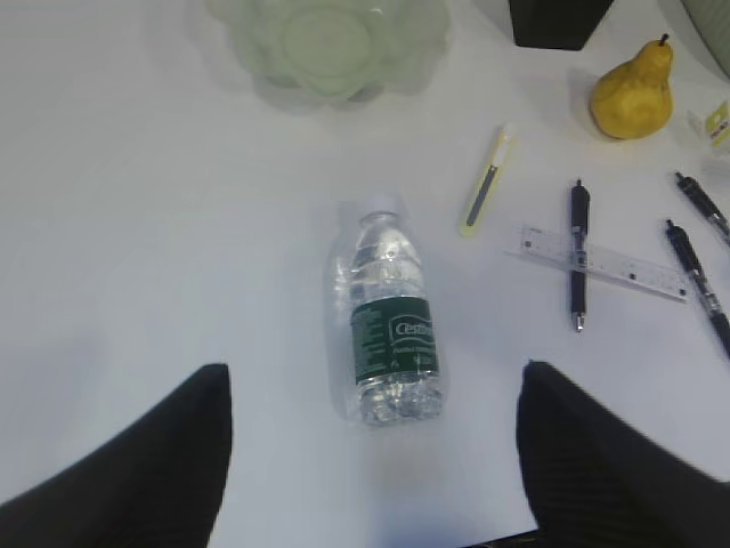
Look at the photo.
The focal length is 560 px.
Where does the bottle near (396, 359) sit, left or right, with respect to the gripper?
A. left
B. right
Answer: B.
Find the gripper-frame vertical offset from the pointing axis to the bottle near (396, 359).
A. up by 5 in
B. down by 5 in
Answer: B.
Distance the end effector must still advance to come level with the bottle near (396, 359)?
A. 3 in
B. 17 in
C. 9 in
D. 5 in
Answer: C.
